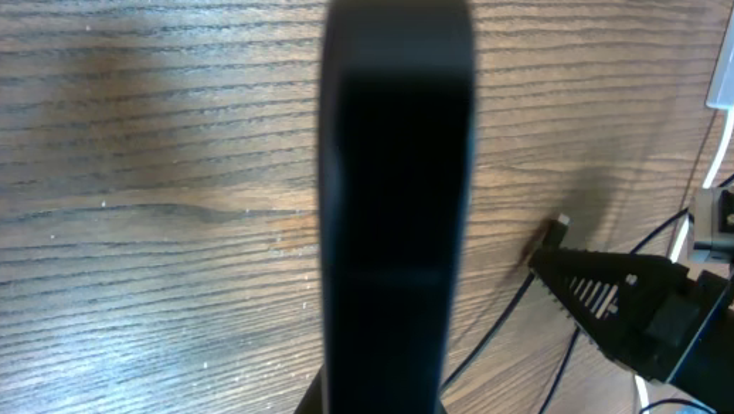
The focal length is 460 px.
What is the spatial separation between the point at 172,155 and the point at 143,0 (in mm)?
52

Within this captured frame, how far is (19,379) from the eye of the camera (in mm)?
163

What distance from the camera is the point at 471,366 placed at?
0.335m

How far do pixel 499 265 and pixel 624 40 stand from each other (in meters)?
0.177

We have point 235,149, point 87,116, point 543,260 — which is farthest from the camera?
point 543,260

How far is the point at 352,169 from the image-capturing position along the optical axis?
0.042 metres

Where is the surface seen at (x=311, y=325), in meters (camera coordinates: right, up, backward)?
(-0.029, -0.061, -0.235)

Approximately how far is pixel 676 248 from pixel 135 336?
0.514 metres

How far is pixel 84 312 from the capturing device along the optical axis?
0.556 feet

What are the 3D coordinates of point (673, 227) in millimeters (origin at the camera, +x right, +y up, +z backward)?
(317, -22, -477)

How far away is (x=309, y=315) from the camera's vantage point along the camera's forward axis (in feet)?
0.764

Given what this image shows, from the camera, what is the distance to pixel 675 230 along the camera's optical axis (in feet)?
1.582

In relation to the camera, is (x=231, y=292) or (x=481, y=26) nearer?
(x=231, y=292)

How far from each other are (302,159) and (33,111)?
0.099 metres

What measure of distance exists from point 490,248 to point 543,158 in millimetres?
69

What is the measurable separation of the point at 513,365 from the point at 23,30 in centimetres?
37.0

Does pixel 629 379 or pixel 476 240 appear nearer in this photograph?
pixel 476 240

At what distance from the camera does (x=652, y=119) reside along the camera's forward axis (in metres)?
0.380

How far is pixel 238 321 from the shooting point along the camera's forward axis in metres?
0.210

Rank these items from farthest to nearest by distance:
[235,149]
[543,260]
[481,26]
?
[543,260], [481,26], [235,149]

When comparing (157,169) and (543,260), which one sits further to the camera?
(543,260)

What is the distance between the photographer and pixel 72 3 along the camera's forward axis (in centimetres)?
14.2

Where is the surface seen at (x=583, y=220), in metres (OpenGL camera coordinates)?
(0.170, -0.011, -0.365)
